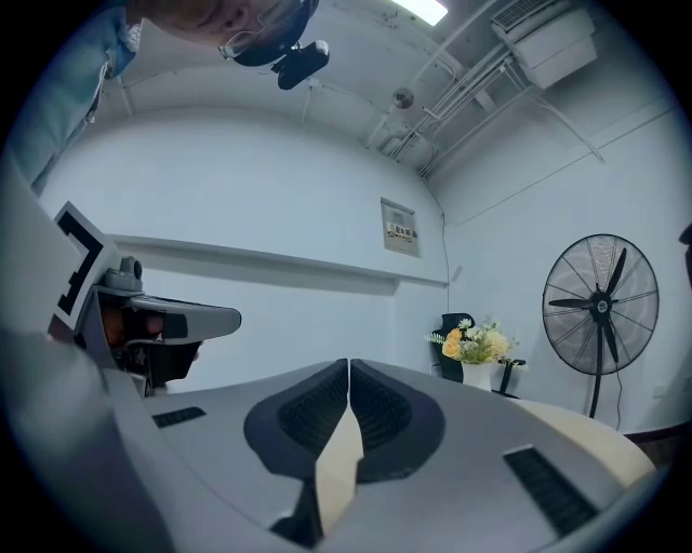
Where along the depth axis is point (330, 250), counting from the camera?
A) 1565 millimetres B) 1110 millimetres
B) 1110 millimetres
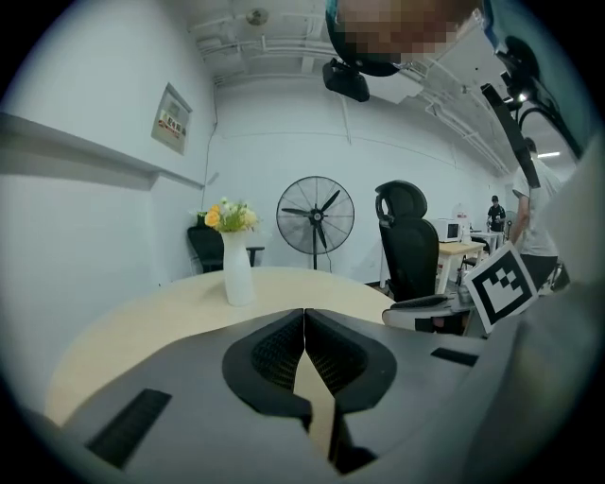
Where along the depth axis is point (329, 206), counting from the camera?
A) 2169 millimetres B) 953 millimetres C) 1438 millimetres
C) 1438 millimetres
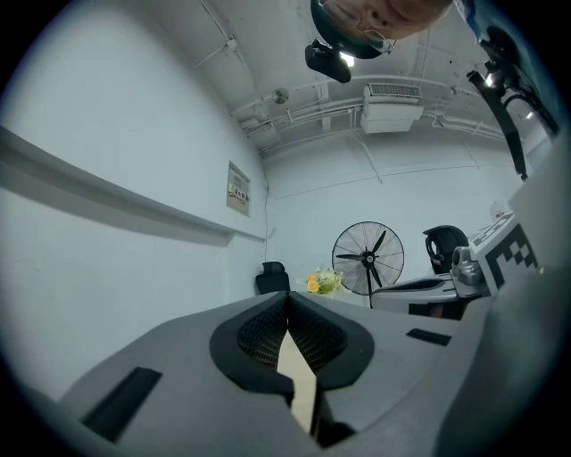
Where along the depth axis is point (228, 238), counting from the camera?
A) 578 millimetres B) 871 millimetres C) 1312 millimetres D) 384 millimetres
C) 1312 millimetres
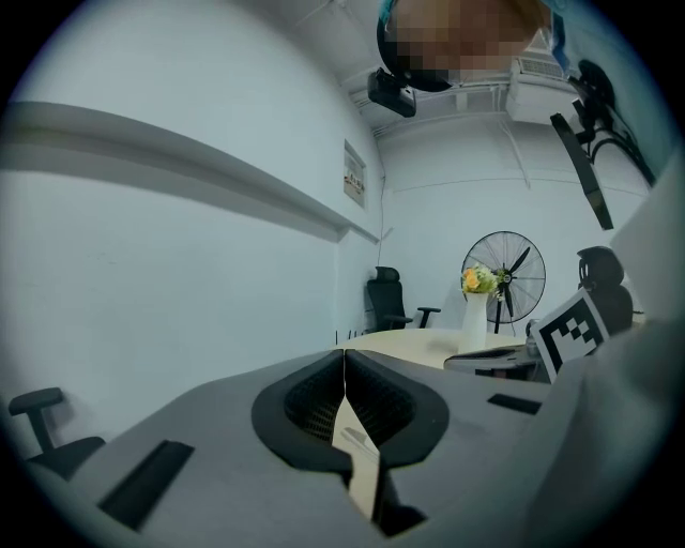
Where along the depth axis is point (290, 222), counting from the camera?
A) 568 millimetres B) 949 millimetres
B) 949 millimetres
